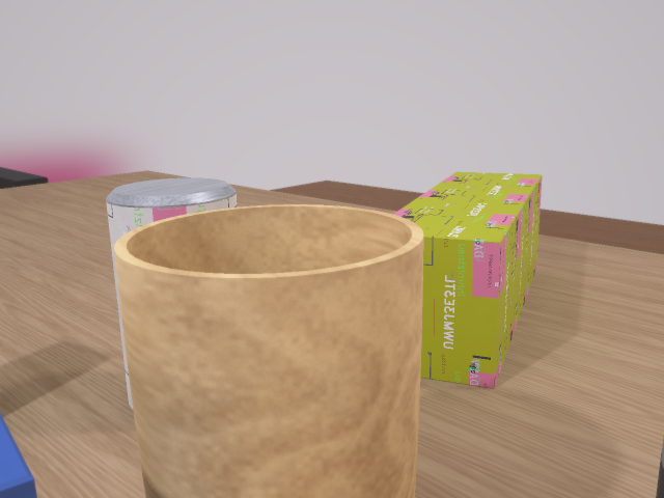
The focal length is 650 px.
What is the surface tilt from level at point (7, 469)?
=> 0°
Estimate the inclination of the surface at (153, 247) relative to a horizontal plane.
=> 90°
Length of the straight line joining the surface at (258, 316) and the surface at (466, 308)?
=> 9.0 inches
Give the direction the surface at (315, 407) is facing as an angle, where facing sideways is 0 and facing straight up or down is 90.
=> 1°
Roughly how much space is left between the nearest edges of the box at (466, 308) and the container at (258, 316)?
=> 5.1 inches
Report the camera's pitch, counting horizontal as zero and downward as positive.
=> 15°
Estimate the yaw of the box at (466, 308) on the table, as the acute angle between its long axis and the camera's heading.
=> 22°
